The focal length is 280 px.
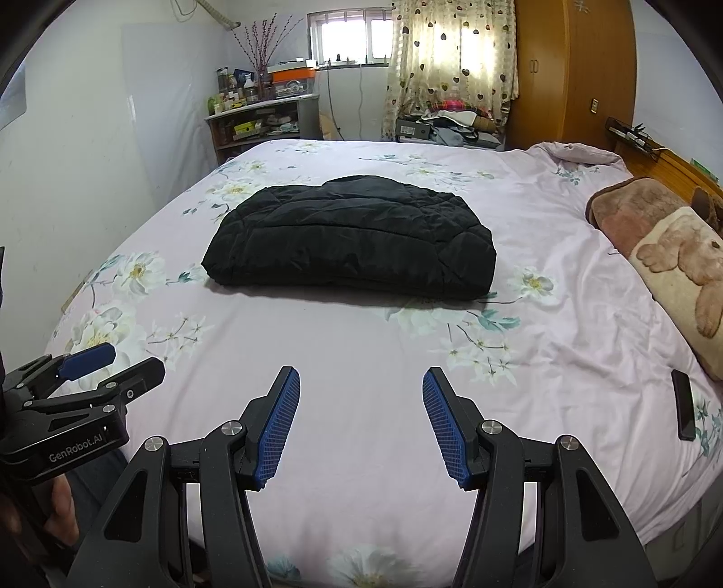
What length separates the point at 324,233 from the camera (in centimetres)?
41.2

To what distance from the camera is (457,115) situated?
1.41 meters

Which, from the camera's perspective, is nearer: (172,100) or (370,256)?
(370,256)

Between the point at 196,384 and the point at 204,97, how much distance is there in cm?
202.8

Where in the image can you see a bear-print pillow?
(682,272)

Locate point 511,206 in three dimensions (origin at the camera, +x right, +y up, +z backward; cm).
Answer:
(42.9, 27.5, -66.7)

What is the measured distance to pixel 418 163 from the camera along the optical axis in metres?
0.92

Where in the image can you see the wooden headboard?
[682,168]

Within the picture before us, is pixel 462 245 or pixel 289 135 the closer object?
pixel 462 245

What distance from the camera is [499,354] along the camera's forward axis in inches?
14.05

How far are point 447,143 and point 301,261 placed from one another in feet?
5.04

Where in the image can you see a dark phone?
(683, 410)

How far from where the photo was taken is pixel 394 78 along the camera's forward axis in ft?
4.70

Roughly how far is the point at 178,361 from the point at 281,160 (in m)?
0.87

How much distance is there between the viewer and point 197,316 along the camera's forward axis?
41.0 cm

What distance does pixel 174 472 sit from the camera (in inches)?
2.40

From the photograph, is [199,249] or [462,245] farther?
[199,249]

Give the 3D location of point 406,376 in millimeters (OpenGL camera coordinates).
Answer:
(59, -92, -340)

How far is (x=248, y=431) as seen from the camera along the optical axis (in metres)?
0.08

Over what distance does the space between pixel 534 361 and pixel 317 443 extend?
31.5cm
